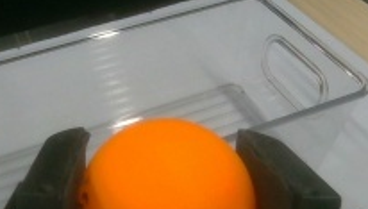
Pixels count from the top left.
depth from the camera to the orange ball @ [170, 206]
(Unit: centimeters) 6.7cm.
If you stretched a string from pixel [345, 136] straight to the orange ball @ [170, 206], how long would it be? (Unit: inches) 9.2in.
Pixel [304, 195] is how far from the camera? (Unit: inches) 2.8in.
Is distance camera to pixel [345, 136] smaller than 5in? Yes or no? No.
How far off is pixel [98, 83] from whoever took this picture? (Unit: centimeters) 24.3cm.
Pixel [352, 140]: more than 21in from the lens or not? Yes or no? No.
